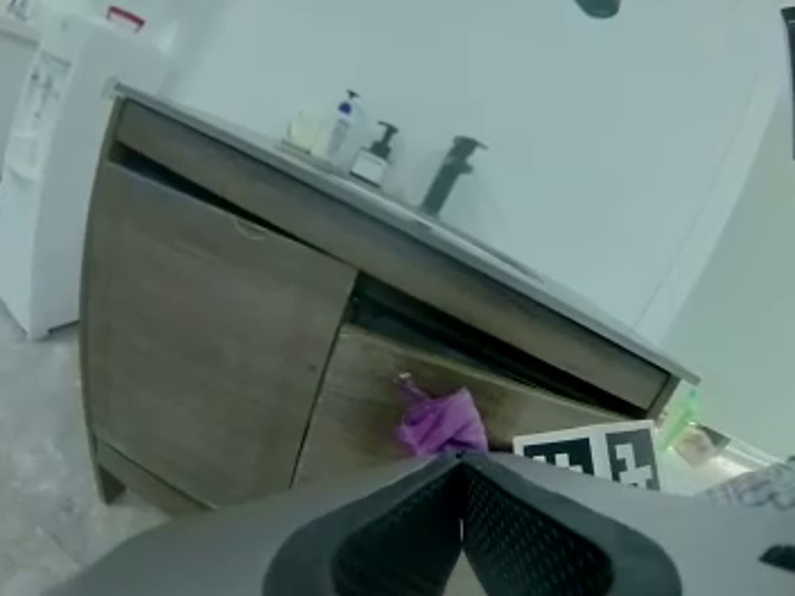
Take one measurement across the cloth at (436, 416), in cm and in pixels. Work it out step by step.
True span: about 7.2 cm
Opposite edges: (405, 416), (479, 416)
Apparent span = 479 - 405 = 74 px
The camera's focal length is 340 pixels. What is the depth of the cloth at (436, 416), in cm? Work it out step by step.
Depth = focal length * true span / apparent span = 340 * 7.2 / 74 = 33.1 cm
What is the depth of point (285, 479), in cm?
39.8
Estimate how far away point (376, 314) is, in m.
0.36
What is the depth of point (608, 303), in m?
0.82
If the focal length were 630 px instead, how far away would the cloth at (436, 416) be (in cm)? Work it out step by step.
Depth = focal length * true span / apparent span = 630 * 7.2 / 74 = 61.3 cm
